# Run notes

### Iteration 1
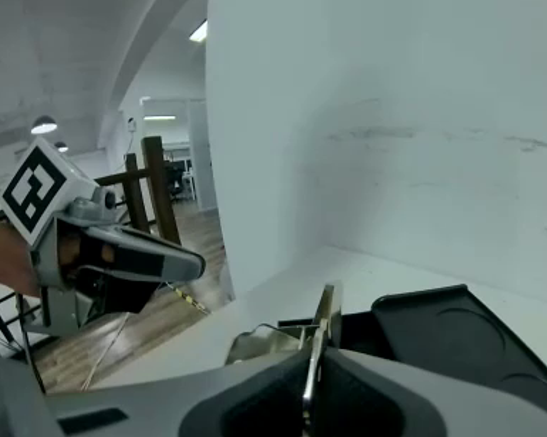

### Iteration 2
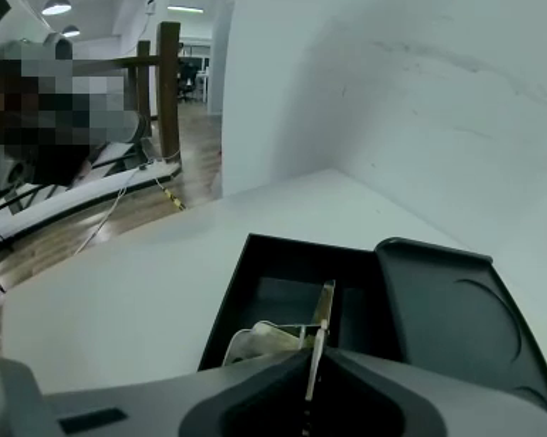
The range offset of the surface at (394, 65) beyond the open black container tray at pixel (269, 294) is 11 centimetres.
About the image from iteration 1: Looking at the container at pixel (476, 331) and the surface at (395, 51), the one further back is the surface at (395, 51).
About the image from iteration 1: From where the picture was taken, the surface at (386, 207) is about 43 centimetres away.
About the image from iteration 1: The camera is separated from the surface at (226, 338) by 29 centimetres.
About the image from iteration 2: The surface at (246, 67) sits 65 centimetres from the camera.
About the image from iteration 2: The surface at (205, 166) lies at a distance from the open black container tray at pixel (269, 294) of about 226 centimetres.
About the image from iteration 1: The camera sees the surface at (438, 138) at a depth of 32 centimetres.
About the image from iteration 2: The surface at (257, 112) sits 67 centimetres from the camera.
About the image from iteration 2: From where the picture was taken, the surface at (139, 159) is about 194 centimetres away.
